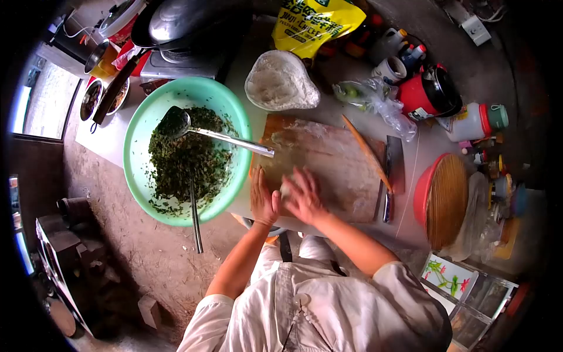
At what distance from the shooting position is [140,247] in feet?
3.790

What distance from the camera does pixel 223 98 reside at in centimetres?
39.8

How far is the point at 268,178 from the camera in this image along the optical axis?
49.7 centimetres

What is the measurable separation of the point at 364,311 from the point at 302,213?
0.950 ft

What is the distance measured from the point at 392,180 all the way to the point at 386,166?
0.200 ft

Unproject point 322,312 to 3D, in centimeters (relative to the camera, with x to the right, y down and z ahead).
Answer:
(5.4, 20.5, 19.9)

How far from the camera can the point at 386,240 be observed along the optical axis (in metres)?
0.584

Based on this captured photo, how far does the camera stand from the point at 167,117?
16.56 inches

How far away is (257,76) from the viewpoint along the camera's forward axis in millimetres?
429

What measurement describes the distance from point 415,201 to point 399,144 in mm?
242

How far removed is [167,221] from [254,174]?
0.841 ft

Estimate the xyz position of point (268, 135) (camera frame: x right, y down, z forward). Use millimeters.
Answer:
(-47, -102, 494)

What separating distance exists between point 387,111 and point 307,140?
10.34 inches

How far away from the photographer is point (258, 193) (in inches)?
17.56

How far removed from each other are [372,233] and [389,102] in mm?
452

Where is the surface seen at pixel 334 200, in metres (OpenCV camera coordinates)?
(0.144, 0.084, 0.509)

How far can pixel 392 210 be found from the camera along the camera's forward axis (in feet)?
1.835

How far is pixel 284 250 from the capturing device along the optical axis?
50.2 cm

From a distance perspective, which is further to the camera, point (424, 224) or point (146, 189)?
point (424, 224)
